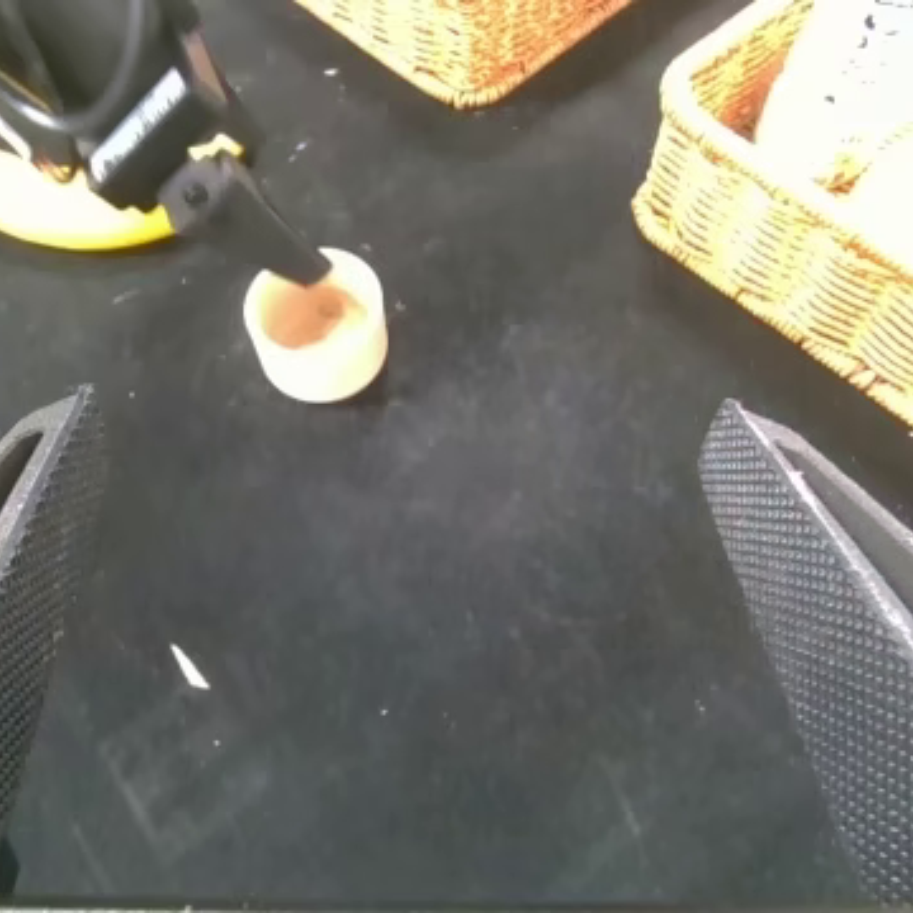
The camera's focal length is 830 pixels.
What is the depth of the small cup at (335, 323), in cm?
33.4
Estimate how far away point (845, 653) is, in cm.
9.1
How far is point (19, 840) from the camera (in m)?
0.289
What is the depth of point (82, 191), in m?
0.392
